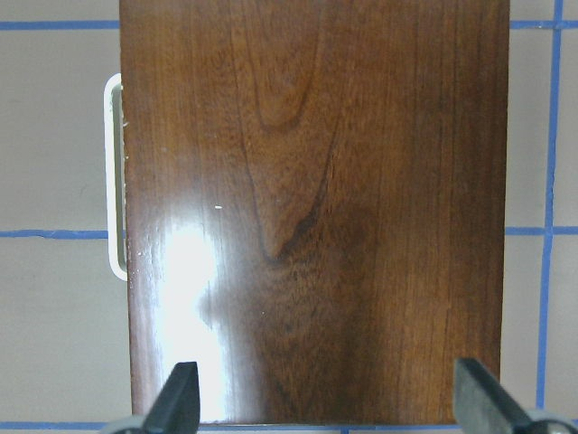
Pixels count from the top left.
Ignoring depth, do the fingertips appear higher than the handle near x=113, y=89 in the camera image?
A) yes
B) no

B

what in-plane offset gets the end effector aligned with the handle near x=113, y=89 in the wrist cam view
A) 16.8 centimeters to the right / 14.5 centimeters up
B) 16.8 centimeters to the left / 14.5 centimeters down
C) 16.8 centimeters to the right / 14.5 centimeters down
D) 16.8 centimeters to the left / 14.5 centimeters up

D

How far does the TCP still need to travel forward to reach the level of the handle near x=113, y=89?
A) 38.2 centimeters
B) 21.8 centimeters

B

